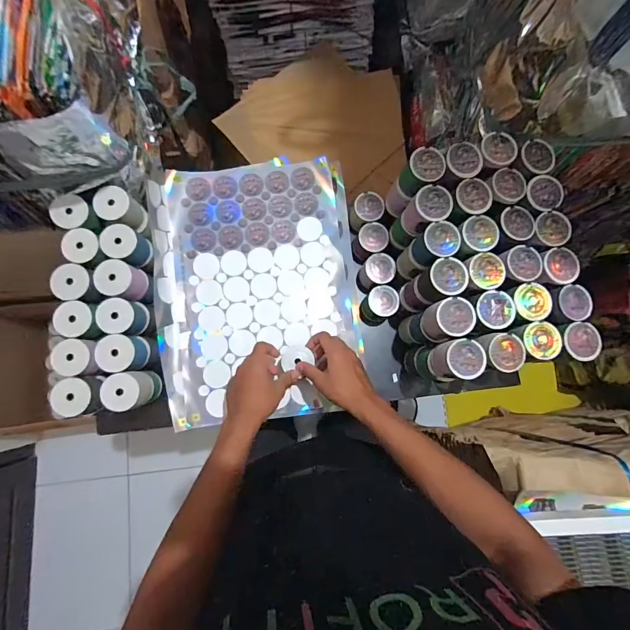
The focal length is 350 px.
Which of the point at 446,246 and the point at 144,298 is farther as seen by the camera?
the point at 144,298

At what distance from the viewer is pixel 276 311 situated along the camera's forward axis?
2.239 feet

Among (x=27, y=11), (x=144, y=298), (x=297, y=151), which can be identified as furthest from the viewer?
(x=297, y=151)

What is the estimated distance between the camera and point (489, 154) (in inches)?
21.54

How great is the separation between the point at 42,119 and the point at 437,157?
1.710 ft

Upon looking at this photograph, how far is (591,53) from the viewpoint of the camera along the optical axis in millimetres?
411

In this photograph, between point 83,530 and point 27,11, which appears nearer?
point 27,11

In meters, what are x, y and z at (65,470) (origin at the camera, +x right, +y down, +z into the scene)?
(-0.929, 0.577, 1.319)

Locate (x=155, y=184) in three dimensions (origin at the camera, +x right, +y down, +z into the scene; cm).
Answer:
(-29.8, -24.2, 65.9)

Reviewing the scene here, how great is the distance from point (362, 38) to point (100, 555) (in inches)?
71.57

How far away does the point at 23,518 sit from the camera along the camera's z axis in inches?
48.65

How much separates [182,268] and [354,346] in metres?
0.360

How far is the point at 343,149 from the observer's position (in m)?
0.897

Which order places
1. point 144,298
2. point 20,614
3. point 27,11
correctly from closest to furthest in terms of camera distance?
1. point 27,11
2. point 144,298
3. point 20,614

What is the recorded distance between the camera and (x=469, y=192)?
54.0 centimetres

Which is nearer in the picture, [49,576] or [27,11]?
[27,11]

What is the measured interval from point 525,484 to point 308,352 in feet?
1.531

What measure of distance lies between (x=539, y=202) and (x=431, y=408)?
40.14 inches

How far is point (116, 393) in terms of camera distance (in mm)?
524

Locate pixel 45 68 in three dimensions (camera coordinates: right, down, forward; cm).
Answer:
(-29.7, -27.2, 39.0)

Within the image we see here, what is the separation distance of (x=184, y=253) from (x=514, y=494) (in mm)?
768

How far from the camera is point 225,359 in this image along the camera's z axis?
0.659m

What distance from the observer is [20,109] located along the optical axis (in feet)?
1.294
